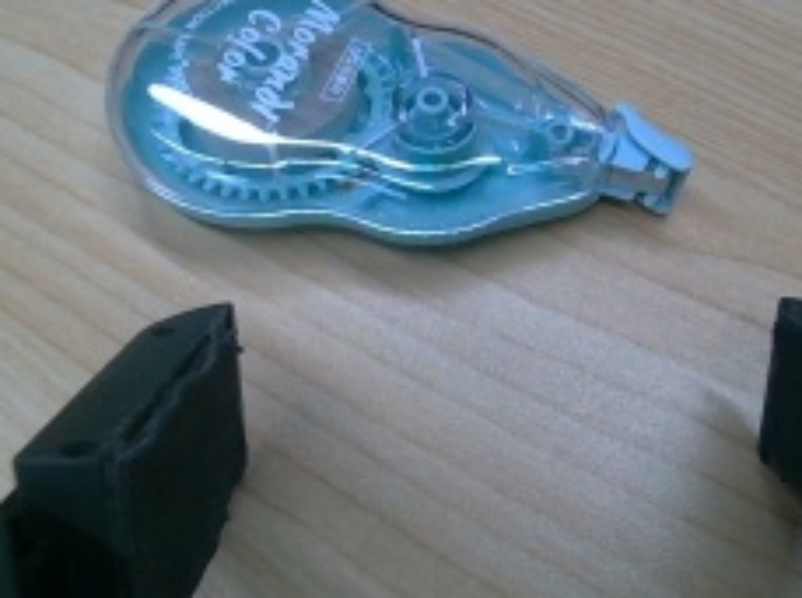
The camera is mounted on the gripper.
<question>how long is the correction tape dispenser
Report lengths in inches. A rough figure will do.</question>
<answer>4</answer>
